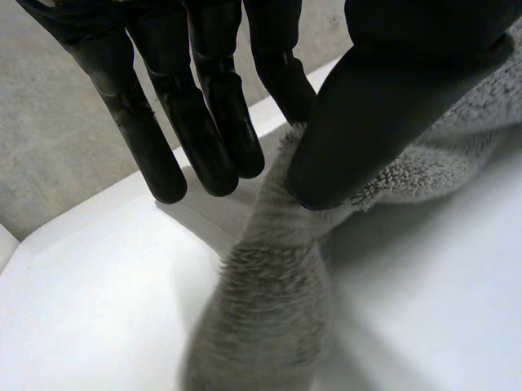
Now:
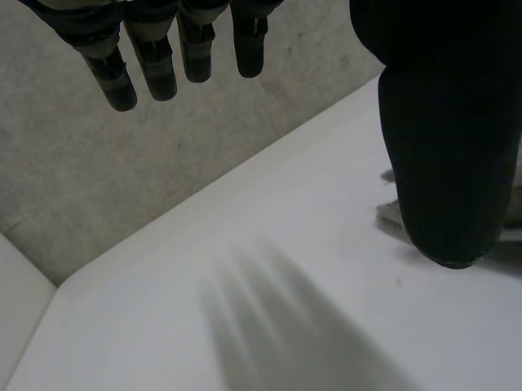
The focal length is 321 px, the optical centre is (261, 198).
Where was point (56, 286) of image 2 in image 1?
[20, 241]
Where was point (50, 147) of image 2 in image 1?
[10, 87]
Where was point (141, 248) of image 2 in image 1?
[112, 202]
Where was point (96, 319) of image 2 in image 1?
[61, 270]
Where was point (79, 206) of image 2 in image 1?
[45, 156]
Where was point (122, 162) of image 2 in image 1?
[93, 111]
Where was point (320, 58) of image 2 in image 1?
[309, 16]
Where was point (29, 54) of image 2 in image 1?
out of view
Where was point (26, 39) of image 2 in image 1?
out of view
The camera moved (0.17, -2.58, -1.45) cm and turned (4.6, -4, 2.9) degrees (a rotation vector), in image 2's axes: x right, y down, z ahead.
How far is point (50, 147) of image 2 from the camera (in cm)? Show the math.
Same point in image 1: (10, 87)
Lens distortion: small
With the camera's turn undone = (10, 87) rotated by (-4.6, 4, -2.9) degrees = (45, 131)
Parallax in y = 131 - 147 = -16 px
Pixels from centre = 131 - 198 = -67 px
Depth = (focal length * move down - pixels from centre * move ahead) / parallax = (321 * (-2.58) - (-67) * (-1.45)) / (-16) = (-828.18 - 97.15) / (-16) = -925.33 / (-16) = 57.8 cm
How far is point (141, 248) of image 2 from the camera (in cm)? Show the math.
Same point in image 1: (112, 202)
Lens distortion: small
With the camera's turn undone = (112, 202) rotated by (-4.6, 4, -2.9) degrees = (139, 234)
Parallax in y = 234 - 248 = -14 px
Pixels from centre = 234 - 198 = 36 px
Depth = (focal length * move down - pixels from centre * move ahead) / parallax = (321 * (-2.58) - 36 * (-1.45)) / (-14) = (-828.18 - (-52.2)) / (-14) = -775.98 / (-14) = 55.4 cm
